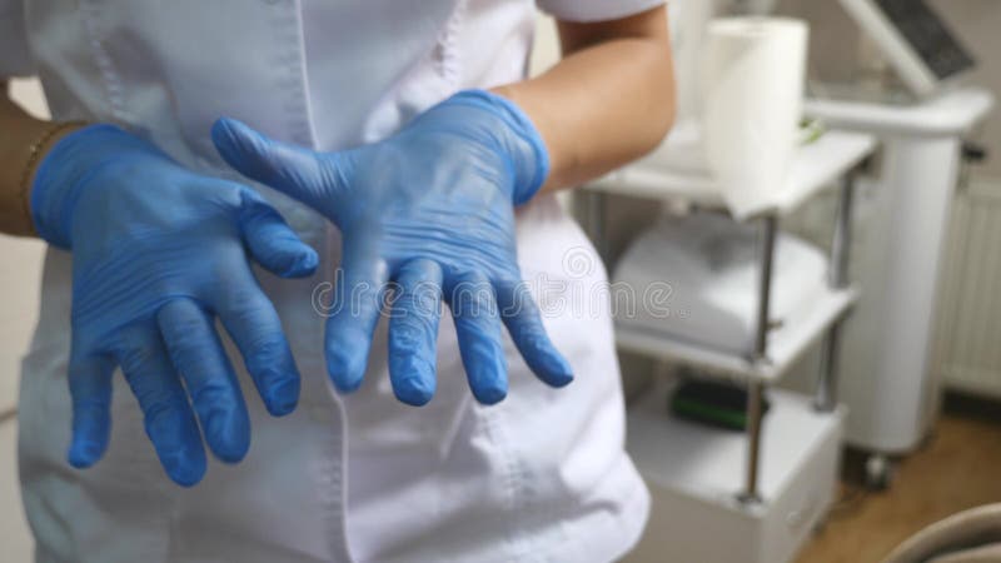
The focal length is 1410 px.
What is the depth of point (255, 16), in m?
1.069
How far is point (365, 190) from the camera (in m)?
1.056
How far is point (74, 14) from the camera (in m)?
1.084
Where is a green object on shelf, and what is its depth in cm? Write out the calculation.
Position in the image: (711, 403)
Edge pixels: (670, 397), (766, 412)
Size in pixels = sqrt((766 - 670)**2 + (412 - 397)**2) = 97 px
Real size ~ 13.7 cm
Distance from the camera = focal length * real size / size in pixels = 1410 * 13.7 / 97 = 199.1 cm
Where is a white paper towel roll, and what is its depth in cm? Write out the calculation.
Position in the image: (752, 105)
Edge pixels: (742, 215), (760, 18)
Size in pixels = sqrt((760 - 742)**2 + (215 - 18)**2) = 198 px
Real size ~ 23.1 cm
Distance from the camera = focal length * real size / size in pixels = 1410 * 23.1 / 198 = 164.5 cm
